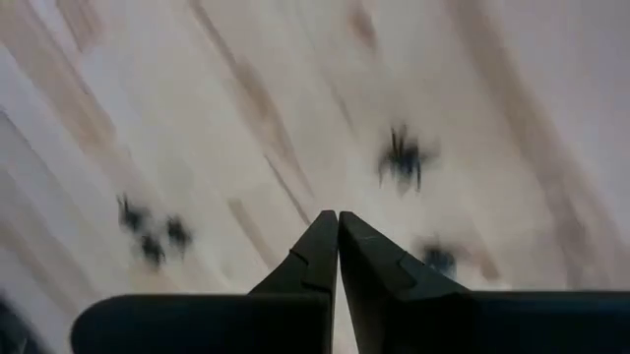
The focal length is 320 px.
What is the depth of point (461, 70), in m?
0.147
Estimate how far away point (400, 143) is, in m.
0.166
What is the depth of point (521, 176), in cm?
15.4
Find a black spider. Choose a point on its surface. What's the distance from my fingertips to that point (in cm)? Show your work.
Where the fingertips would meet: pixel (344, 230), depth ≈ 10.9 cm
Black spider: pixel (180, 237), depth ≈ 23.3 cm
Ahead = object depth - fingertip depth = 23.3 - 10.9 = 12.4 cm
Right of the fingertips ≈ -10.7 cm
Down from the fingertips ≈ 2.7 cm
Distance = sqrt(ahead^2 + right^2 + down^2) = sqrt(12.4^2 + (-10.7)^2 + 2.7^2) = 16.6 cm
